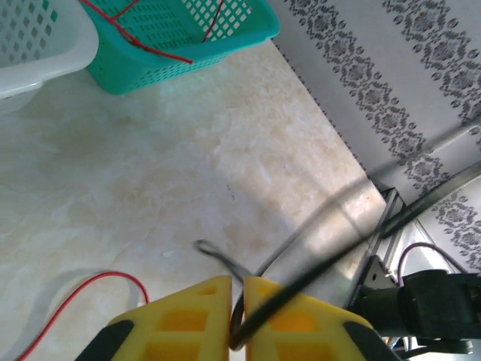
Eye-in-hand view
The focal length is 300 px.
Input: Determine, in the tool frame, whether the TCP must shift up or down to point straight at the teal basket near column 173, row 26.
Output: up
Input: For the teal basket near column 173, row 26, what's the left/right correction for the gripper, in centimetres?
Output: left: 9.5cm
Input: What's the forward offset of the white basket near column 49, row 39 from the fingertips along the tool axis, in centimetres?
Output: 18.7cm
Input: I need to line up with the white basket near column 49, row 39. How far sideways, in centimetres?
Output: left: 14.9cm
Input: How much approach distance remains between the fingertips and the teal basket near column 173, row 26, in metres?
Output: 0.413m
